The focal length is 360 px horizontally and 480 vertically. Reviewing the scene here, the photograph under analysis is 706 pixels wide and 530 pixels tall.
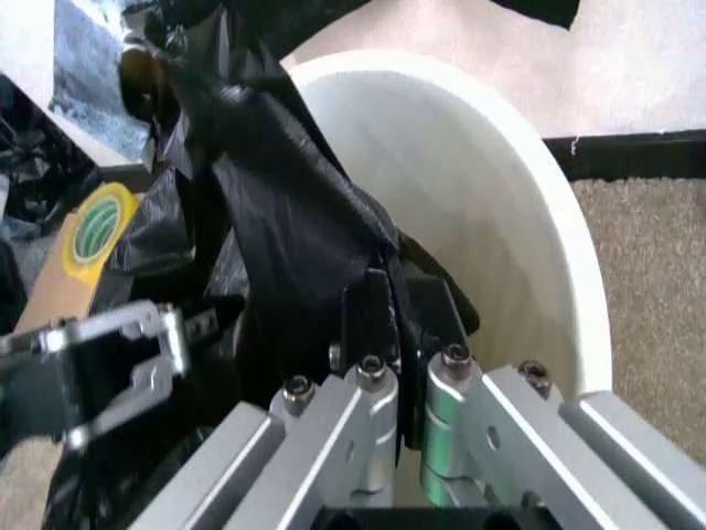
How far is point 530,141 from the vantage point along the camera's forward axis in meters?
0.164

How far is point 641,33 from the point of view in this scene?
1.018ft

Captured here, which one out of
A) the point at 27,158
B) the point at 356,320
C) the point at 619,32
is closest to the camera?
the point at 356,320

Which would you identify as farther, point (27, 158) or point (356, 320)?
point (27, 158)

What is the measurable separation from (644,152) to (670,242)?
0.254 feet

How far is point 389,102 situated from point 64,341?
0.187 m

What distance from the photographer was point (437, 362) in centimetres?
9.2

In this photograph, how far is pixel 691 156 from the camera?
0.380 meters

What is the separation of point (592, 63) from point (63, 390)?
441mm

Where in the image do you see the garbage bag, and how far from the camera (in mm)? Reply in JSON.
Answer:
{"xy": [277, 211], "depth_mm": 132}

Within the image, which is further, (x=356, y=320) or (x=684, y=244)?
(x=684, y=244)

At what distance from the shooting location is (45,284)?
583 mm

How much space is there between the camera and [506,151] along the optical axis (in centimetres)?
16.8

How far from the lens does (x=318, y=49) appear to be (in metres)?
0.396

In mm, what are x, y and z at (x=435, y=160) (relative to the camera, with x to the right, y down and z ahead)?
(52, -47, 215)

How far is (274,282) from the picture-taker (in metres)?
0.135

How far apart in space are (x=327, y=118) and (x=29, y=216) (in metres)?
0.791

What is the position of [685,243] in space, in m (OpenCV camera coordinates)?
(0.359, -0.017, 0.377)
